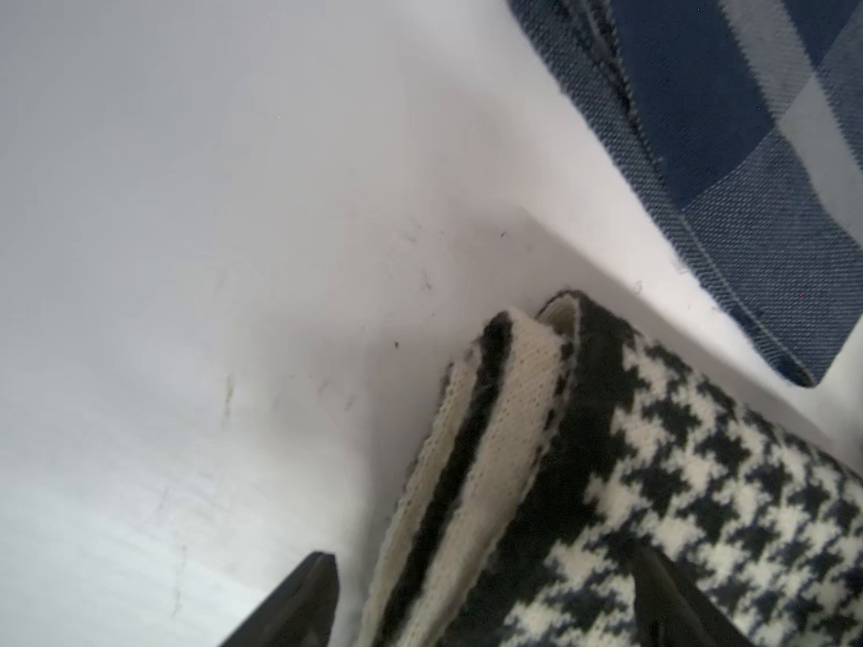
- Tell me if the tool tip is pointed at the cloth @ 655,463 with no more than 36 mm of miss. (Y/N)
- N.
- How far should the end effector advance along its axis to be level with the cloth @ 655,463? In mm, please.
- 26 mm.
